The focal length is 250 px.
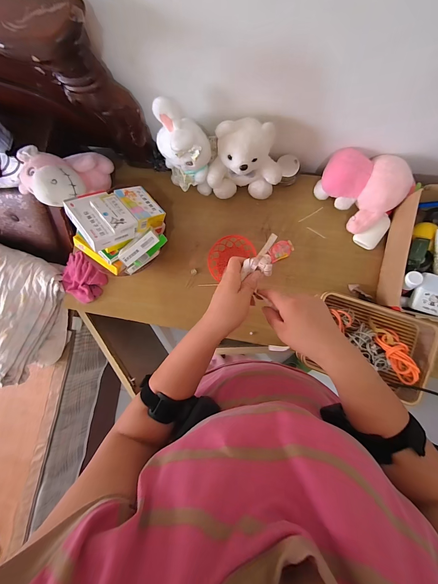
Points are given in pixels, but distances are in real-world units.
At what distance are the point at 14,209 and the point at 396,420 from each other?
101.8 centimetres

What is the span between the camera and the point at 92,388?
106.7 centimetres

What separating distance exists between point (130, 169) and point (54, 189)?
0.894 ft

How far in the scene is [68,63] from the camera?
43.5 centimetres

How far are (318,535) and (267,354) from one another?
0.998 metres

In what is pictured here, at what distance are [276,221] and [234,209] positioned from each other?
12.7cm

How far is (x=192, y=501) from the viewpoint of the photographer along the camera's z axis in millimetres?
200

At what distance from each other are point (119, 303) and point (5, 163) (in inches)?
19.35

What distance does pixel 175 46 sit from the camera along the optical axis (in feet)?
1.494

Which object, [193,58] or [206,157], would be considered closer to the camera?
[193,58]

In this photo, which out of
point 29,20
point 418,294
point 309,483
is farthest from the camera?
point 418,294

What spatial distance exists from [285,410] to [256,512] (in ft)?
0.324

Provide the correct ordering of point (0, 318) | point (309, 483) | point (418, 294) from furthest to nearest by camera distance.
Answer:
point (0, 318) → point (418, 294) → point (309, 483)

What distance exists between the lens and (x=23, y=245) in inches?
32.68

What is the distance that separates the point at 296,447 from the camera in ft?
0.787

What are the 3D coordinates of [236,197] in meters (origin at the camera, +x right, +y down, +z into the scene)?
(0.050, -0.273, 0.722)

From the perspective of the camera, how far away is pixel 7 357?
77.4cm

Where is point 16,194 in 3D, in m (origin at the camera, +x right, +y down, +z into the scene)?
(-0.585, -0.283, 0.720)

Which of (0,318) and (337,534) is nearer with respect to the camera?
(337,534)

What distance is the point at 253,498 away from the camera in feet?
0.681

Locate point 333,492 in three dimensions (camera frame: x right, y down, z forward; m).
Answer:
(0.096, 0.167, 0.208)

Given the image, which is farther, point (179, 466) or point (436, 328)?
point (436, 328)

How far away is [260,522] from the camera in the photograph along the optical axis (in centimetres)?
19.1
